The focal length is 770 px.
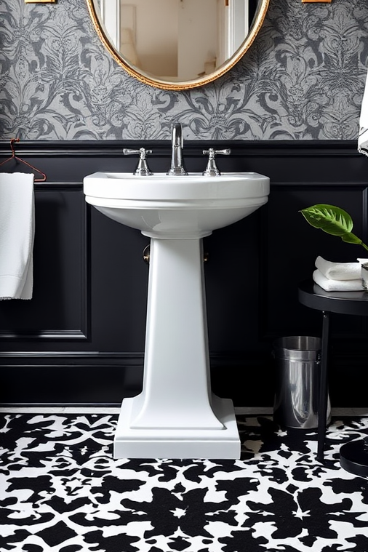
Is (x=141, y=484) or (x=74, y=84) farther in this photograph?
(x=74, y=84)

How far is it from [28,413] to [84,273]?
1.78 feet

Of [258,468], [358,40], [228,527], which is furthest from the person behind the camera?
[358,40]

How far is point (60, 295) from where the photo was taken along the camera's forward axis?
290cm

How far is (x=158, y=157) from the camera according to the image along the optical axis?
282cm

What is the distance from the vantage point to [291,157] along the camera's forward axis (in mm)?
2827

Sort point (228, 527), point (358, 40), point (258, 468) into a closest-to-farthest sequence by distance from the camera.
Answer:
point (228, 527) → point (258, 468) → point (358, 40)

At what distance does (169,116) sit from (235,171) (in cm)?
32

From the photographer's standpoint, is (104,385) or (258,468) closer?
(258,468)

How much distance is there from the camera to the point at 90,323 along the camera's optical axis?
2.90 m

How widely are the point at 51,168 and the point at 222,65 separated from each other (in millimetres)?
736

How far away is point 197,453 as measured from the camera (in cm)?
243

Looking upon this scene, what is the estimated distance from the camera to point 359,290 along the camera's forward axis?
236cm

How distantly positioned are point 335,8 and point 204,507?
1795 mm

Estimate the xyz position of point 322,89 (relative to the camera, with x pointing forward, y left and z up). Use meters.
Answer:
(2.81, -0.51, 0.69)

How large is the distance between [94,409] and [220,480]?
0.77 m

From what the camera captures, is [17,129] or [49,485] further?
[17,129]

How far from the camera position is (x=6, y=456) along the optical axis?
2450 millimetres

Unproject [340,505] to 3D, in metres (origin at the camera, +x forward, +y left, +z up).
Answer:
(2.12, -0.41, -0.61)

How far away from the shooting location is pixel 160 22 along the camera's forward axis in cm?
273

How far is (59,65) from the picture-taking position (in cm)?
280

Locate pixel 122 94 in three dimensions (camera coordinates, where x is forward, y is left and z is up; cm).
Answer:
(282, 23, 67)

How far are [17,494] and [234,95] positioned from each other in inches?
61.0
